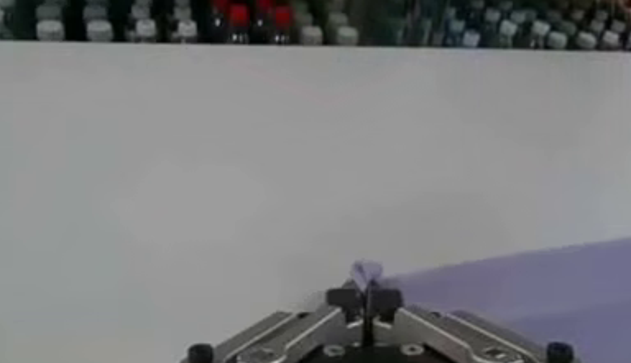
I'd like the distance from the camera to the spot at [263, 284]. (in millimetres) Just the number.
233
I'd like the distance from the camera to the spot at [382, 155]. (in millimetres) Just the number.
321
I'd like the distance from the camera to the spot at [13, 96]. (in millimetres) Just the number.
315
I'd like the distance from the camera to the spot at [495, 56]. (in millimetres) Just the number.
458
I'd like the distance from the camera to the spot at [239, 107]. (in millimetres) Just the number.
339
